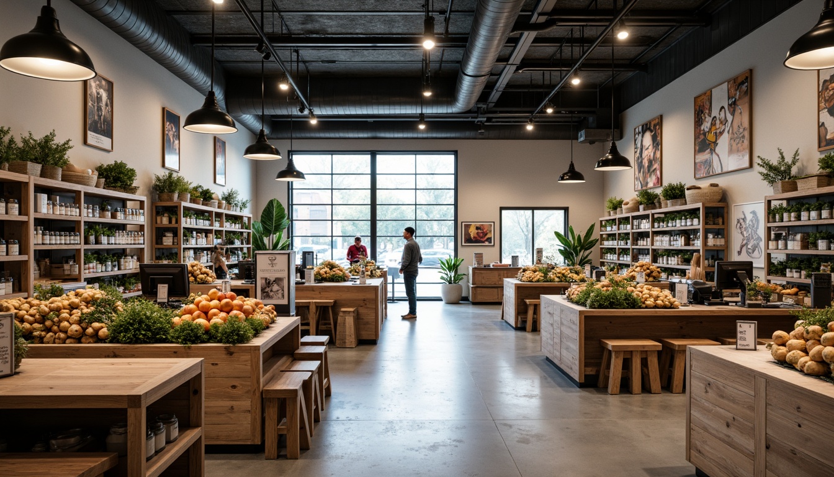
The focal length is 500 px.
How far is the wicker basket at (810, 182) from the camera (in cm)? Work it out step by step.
Opposite edges: (796, 184), (829, 178)
Physical span: about 35.7 cm
Span in the image = sqrt((829 - 796)^2 + (184 - 178)^2) = 34 px
Depth = focal length * physical span / span in the image = 500 * 35.7 / 34 = 525.0 cm
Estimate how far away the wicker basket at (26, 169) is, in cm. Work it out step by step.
Opposite edges: (8, 164), (41, 170)
Physical span: about 30.5 cm
Span in the image = sqrt((41 - 8)^2 + (170 - 164)^2) = 34 px
Depth = focal length * physical span / span in the image = 500 * 30.5 / 34 = 448.5 cm
